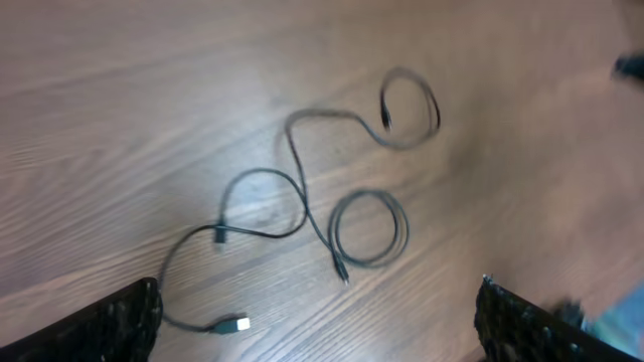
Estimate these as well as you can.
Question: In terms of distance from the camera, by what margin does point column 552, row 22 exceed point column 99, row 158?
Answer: ~25.0 cm

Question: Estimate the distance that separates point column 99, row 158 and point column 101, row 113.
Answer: ~5.5 cm

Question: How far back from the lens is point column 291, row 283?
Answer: ~43.9 cm

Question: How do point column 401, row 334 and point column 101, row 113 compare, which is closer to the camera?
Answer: Point column 101, row 113

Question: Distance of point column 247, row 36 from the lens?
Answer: ~45.1 cm

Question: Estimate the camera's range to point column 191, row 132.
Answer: ~41.9 cm

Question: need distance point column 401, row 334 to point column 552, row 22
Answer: ~65.3 cm

